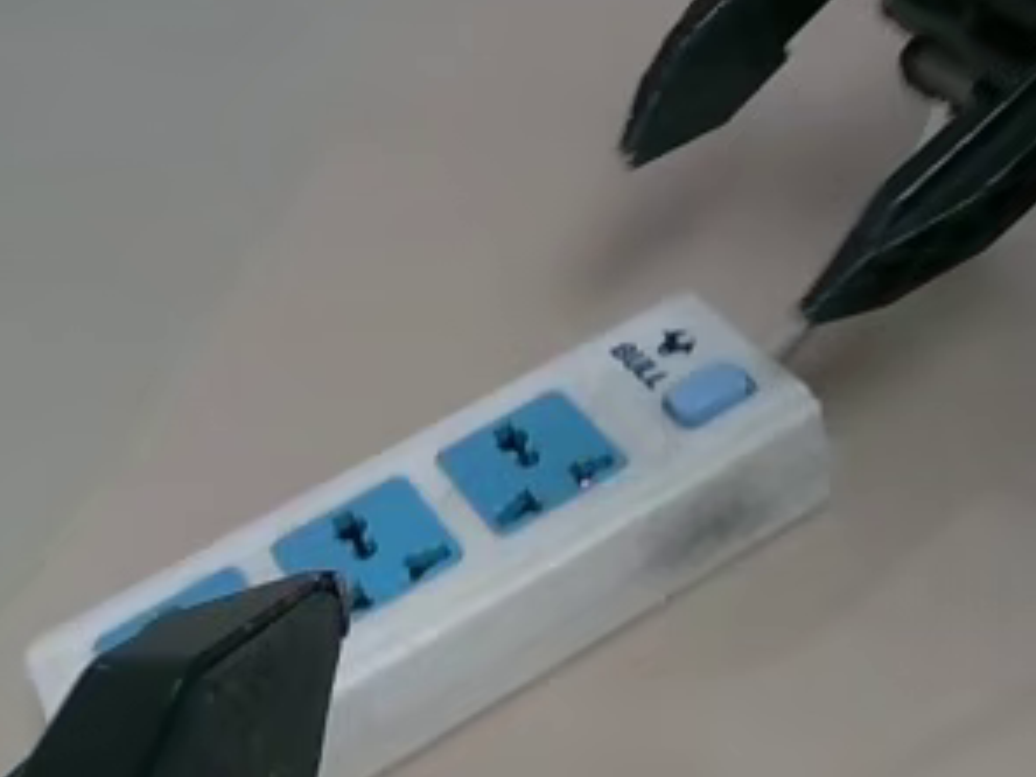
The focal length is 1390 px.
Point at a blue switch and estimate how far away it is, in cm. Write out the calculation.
Position in the image: (719, 386)
Edge pixels: (670, 415), (745, 369)
Size in the image = √((745 - 670)² + (415 - 369)²) = 88 px
True size ≈ 2.0 cm
Depth = focal length × true size / size in the image = 1390 × 2.0 / 88 = 31.6 cm
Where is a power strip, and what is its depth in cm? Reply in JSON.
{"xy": [617, 474], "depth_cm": 29.5}
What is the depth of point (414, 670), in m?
0.28
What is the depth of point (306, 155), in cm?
44.4
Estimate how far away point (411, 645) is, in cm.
27.3
